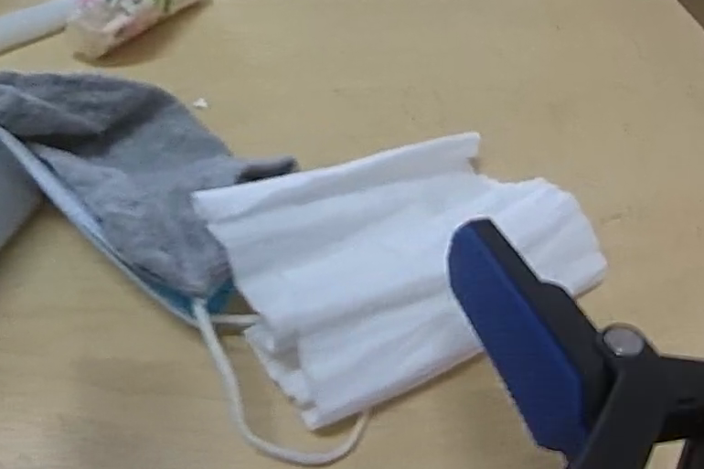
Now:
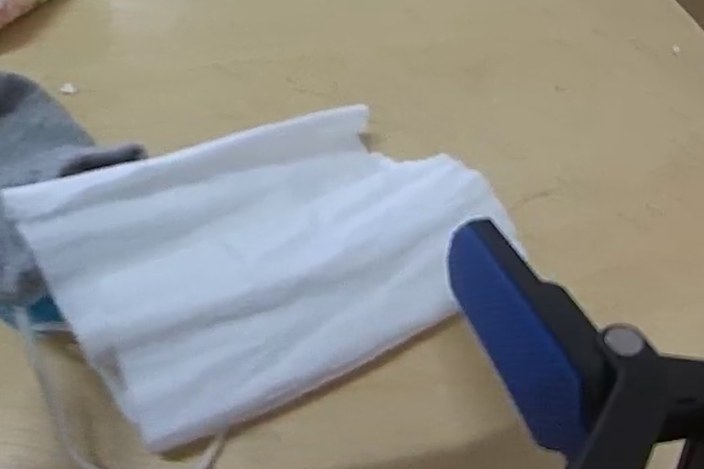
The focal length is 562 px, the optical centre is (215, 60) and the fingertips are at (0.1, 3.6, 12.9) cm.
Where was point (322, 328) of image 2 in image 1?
[457, 318]
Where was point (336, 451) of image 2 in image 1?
[461, 424]
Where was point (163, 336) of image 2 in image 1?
[336, 323]
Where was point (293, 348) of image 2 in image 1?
[436, 334]
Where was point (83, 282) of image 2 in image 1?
[270, 275]
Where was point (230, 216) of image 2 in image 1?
[380, 222]
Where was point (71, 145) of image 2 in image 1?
[222, 156]
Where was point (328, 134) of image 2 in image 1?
[449, 157]
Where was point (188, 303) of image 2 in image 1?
[359, 293]
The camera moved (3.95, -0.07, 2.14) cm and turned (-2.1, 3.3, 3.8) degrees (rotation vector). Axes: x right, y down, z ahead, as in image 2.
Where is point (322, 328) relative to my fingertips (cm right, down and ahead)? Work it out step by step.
Match in image 1: (457, 318)
Lens distortion: too large to triangulate
Depth by eye ≈ 12.0 cm
Right of the camera ≈ 2.5 cm
Down from the camera ≈ 6.3 cm
Offset = (right, down, depth) - fingertips = (2.5, 6.3, 12.0) - (0.1, 3.6, 12.9) = (2.4, 2.7, -0.9) cm
Between the fingers? no
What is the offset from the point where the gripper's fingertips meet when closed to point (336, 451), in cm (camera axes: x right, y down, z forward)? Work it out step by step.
Match in image 1: (461, 424)
Lens distortion: too large to triangulate
Depth by eye ≈ 11.1 cm
Right of the camera ≈ 3.0 cm
Down from the camera ≈ 9.6 cm
Offset = (right, down, depth) - fingertips = (3.0, 9.6, 11.1) - (0.1, 3.6, 12.9) = (2.9, 6.0, -1.8) cm
Between the fingers? no
